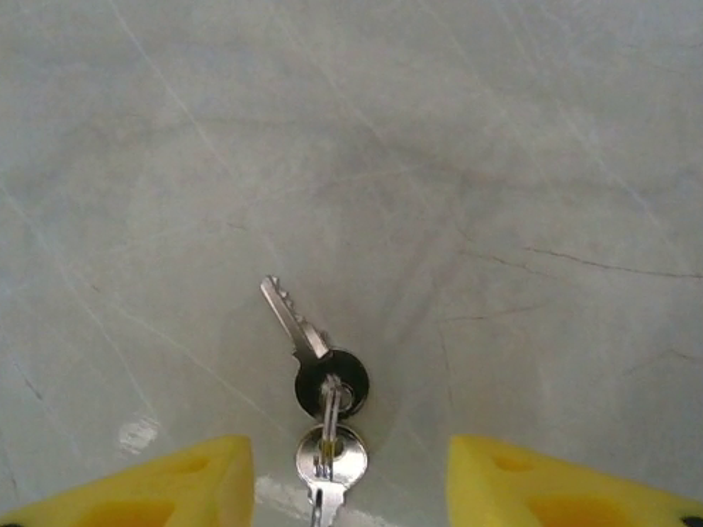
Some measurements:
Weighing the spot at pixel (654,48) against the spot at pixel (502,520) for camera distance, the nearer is the spot at pixel (502,520).
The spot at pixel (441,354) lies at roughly 10 centimeters from the camera.
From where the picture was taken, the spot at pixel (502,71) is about 10 centimeters away.
